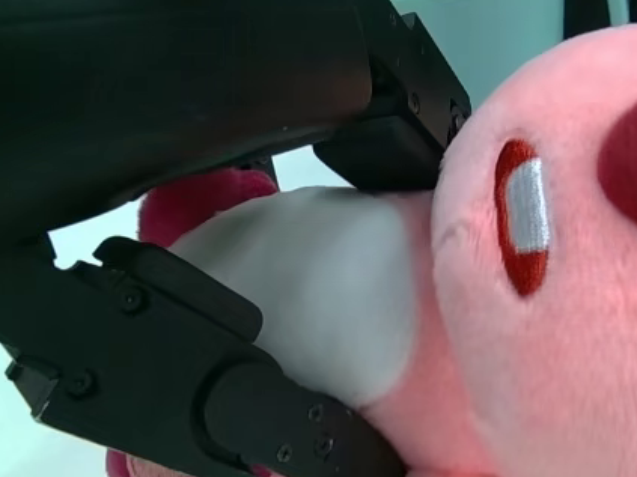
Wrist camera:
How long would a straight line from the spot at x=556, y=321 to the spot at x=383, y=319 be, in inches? about 1.4 in
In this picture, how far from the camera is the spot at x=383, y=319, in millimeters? about 106 mm
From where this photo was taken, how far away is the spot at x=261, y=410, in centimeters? about 9.6 cm
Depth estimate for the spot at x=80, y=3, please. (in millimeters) about 63 mm
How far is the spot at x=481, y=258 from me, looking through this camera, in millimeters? about 84 mm
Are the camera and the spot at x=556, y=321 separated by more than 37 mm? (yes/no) yes
